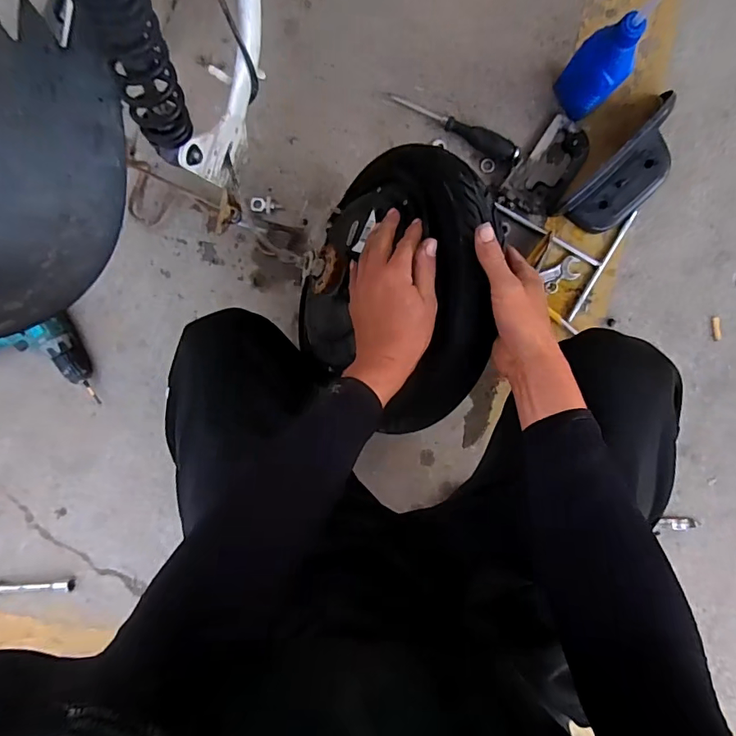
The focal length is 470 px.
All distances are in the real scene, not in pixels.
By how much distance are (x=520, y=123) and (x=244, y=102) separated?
1.345ft

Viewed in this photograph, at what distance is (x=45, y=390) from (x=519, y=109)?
0.847 metres

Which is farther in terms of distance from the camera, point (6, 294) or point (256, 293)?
point (256, 293)

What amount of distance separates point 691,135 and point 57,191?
2.567 ft

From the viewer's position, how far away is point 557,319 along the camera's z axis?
711 millimetres

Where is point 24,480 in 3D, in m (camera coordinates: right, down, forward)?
(-0.546, 0.179, 0.797)

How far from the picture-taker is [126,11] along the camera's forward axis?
30.1 centimetres

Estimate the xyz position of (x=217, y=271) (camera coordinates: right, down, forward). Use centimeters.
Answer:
(-23.1, -15.2, 75.7)

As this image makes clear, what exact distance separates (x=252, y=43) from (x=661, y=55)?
0.575 m

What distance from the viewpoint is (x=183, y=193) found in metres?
0.735

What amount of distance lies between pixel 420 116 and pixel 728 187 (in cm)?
46.1

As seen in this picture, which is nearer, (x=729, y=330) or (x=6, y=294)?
(x=6, y=294)

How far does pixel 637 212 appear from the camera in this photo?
677mm

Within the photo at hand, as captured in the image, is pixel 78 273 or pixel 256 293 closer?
pixel 78 273

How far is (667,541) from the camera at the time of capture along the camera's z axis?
2.426 ft

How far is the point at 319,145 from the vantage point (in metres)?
0.722

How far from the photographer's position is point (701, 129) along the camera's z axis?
2.104 ft

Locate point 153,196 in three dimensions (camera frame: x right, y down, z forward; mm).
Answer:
(-323, -262, 744)

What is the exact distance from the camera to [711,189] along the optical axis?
2.161 feet

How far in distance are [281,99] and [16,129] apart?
0.398m

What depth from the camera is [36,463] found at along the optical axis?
31.40 inches
